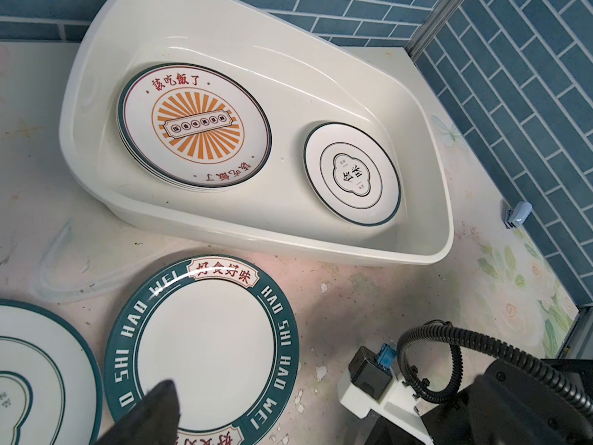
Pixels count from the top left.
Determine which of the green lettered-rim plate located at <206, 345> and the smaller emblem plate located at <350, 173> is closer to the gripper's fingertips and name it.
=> the green lettered-rim plate
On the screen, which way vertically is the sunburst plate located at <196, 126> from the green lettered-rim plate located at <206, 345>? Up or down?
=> up
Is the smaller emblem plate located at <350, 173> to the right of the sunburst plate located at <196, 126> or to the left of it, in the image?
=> right
